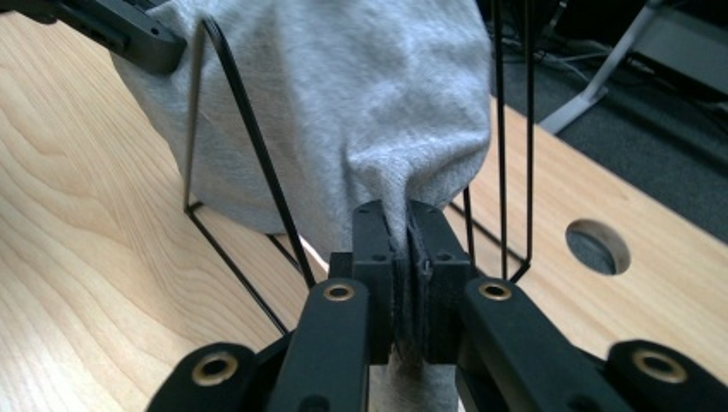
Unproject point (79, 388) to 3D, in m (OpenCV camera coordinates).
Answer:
(-0.149, 0.097, 0.195)

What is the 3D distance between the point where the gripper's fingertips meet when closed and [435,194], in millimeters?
17

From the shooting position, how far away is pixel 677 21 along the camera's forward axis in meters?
1.153

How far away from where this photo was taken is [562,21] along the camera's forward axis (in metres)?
1.659

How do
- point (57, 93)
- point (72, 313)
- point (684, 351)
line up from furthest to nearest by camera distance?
point (57, 93), point (684, 351), point (72, 313)

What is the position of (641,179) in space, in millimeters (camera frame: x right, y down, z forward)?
(950, -90, 1265)

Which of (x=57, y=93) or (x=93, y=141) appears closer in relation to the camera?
(x=93, y=141)

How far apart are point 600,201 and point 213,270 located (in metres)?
0.310

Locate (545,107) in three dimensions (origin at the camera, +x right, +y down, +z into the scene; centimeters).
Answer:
(70.2, -38.0, 143.6)

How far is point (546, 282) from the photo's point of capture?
0.263m

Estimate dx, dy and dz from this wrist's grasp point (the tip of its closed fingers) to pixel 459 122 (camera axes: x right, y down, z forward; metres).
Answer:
(0.023, -0.034, 0.011)

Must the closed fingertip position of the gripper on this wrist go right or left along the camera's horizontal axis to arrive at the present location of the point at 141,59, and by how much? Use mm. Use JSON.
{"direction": "left", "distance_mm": 102}

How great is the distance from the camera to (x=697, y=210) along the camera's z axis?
1.208m

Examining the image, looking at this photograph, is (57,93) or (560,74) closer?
(57,93)

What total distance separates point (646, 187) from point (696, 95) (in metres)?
0.665

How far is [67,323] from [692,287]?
0.418m

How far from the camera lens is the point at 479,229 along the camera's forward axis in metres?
0.285

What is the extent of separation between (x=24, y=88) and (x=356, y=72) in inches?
13.69

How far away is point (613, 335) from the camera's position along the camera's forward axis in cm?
24.5

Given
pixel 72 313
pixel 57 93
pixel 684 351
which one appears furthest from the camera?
pixel 57 93

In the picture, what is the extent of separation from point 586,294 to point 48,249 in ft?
1.186

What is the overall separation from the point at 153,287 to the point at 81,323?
0.133 feet

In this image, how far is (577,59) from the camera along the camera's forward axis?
161.1 cm

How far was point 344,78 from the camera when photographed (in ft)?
0.440

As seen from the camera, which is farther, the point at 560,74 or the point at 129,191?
the point at 560,74

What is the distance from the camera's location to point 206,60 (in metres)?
0.144

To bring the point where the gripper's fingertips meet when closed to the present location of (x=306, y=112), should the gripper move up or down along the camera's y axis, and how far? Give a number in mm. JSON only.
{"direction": "up", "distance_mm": 38}
